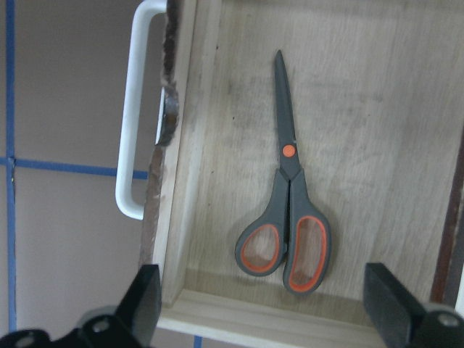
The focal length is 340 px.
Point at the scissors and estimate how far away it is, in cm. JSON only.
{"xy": [292, 230], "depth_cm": 26.3}
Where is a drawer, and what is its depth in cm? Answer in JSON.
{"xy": [375, 67], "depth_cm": 25.7}
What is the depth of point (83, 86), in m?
0.395
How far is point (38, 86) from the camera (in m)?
0.395
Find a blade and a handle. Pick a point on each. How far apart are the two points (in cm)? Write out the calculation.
Blade: at (286, 127), depth ≈ 26.2 cm
Handle: at (309, 239), depth ≈ 26.9 cm
Difference in the image plane ≈ 9.1 cm
Depth difference = 26.9 - 26.2 = 0.7 cm
Straight-line distance = √(difference in the image plane² + depth difference²) = √(9.1² + 0.7²) = 9.1 cm
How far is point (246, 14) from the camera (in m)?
0.263
